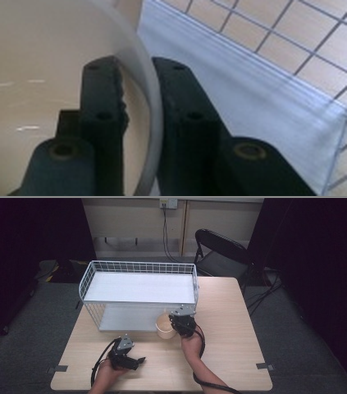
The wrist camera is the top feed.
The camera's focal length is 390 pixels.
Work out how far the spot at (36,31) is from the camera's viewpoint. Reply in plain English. The depth of the spot at (36,31) is 14.8 centimetres.
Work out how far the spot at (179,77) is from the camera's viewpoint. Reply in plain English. The depth of the spot at (179,77) is 9.7 centimetres.
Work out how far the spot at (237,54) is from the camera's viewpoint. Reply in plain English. The depth of the spot at (237,54) is 24.6 centimetres.
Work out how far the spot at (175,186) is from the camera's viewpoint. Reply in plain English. The depth of the spot at (175,186) is 8.1 centimetres.
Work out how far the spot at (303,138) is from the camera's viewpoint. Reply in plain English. The depth of the spot at (303,138) is 22.1 centimetres.
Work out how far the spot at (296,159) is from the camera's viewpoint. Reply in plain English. The depth of the spot at (296,159) is 21.2 centimetres.
